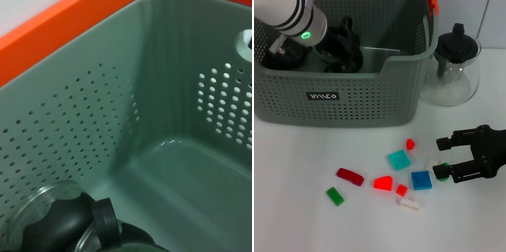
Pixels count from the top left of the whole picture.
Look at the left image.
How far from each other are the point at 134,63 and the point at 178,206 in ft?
0.45

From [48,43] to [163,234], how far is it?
0.19 metres

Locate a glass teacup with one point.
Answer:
(58,225)

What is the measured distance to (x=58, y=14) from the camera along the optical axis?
0.20 meters

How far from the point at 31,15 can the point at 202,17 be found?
0.11 meters

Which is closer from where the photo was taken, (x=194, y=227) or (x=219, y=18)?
(x=219, y=18)

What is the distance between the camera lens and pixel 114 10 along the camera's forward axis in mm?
229

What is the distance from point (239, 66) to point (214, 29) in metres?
0.03

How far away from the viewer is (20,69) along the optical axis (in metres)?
0.21

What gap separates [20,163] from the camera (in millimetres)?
252

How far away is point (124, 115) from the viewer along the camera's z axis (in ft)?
0.99

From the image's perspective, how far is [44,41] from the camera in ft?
0.68

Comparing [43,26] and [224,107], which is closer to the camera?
[43,26]

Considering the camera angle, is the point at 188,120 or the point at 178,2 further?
the point at 188,120

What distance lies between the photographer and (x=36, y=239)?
257 millimetres

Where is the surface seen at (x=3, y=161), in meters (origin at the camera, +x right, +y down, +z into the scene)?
(-0.085, 0.024, 0.239)

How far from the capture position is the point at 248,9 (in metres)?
0.21

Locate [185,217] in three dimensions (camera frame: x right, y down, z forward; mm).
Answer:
(53, 82, 313)
